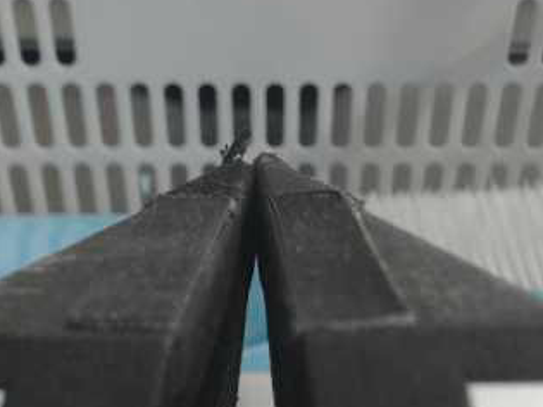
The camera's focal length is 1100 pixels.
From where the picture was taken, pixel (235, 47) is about 0.508 metres away.
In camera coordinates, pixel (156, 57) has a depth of 0.516 metres.
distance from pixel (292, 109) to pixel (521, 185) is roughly 0.126 metres
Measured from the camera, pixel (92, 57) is 0.515 metres away.
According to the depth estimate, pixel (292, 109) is 0.528 metres from the camera.
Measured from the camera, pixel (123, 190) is 0.553 metres away.
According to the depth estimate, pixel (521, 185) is 0.557 metres from the camera.
